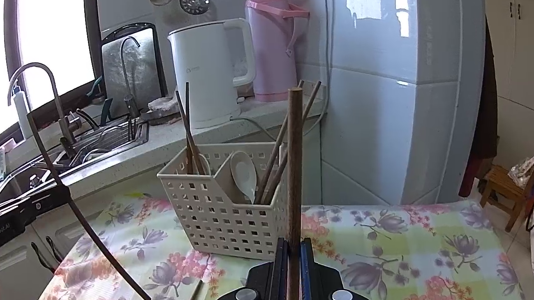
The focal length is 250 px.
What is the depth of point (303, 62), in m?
0.70
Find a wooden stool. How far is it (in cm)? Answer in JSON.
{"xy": [500, 183], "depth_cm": 124.4}
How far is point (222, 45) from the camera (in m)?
0.51
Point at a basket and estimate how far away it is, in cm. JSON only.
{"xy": [219, 224], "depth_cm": 32.2}
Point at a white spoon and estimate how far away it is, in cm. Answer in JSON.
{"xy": [241, 166], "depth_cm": 34.5}
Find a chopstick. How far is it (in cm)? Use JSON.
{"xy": [264, 183], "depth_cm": 33.2}
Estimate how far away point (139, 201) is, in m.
0.51
